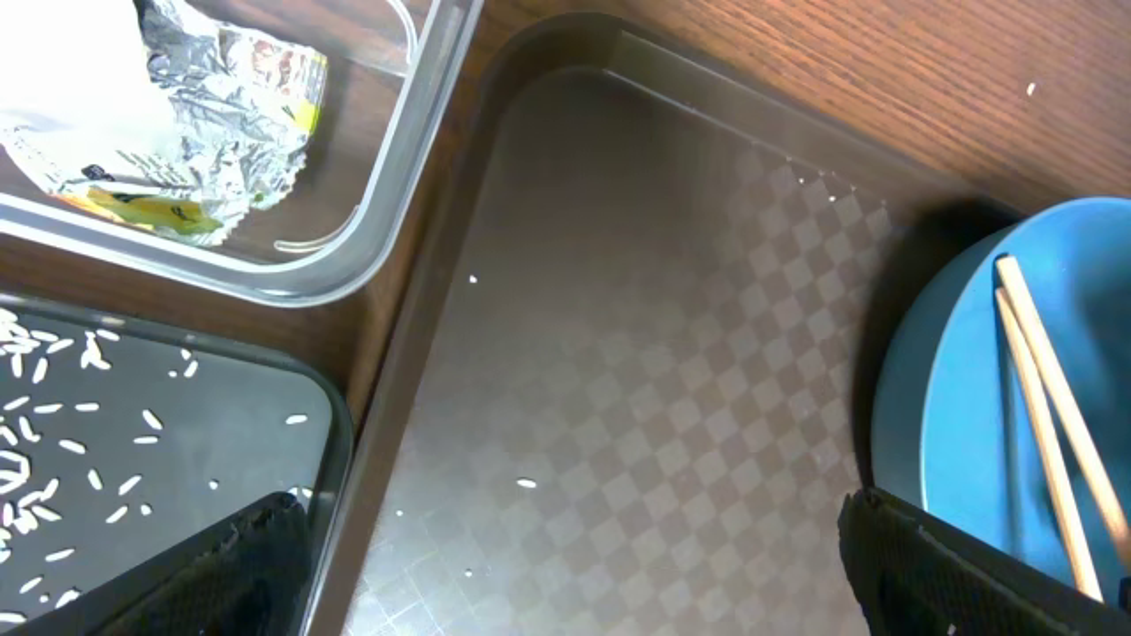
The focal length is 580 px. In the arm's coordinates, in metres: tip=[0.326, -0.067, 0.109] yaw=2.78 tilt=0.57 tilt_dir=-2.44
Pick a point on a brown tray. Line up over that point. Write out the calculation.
Brown tray: at (630, 354)
Where the gripper would land: (469, 424)
Gap right in the image: about 0.061 m
Gap up in the image: about 0.025 m
Image right, in the arm's axes = (cos(yaw), sin(yaw)) = (cos(2.78), sin(2.78)) = (-0.935, 0.354)
Image up, in the arm's axes = (-sin(yaw), cos(yaw)) = (-0.354, -0.935)
Move = gap right * image right + gap up * image up = 0.061 * (-0.935, 0.354) + 0.025 * (-0.354, -0.935) = (-0.066, -0.002) m
Target = tip + move = (0.326, -0.067) + (-0.066, -0.002) = (0.260, -0.069) m
Length of the move = sqrt((-0.066)^2 + (-0.002)^2) = 0.066 m
Already lined up (within 0.02 m)? 0.066 >= 0.02, so no
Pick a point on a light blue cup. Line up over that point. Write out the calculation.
Light blue cup: at (956, 458)
Where the gripper would land: (469, 424)
Gap right in the image: about 0.225 m
Gap up in the image: about -0.023 m
Image right, in the arm's axes = (cos(yaw), sin(yaw)) = (cos(2.78), sin(2.78)) = (-0.935, 0.354)
Image up, in the arm's axes = (-sin(yaw), cos(yaw)) = (-0.354, -0.935)
Move = gap right * image right + gap up * image up = 0.225 * (-0.935, 0.354) + (-0.023) * (-0.354, -0.935) = (-0.202, 0.101) m
Target = tip + move = (0.326, -0.067) + (-0.202, 0.101) = (0.124, 0.034) m
Length of the move = sqrt((-0.202)^2 + 0.101^2) = 0.226 m
Already lined up (within 0.02 m)? 0.226 >= 0.02, so no
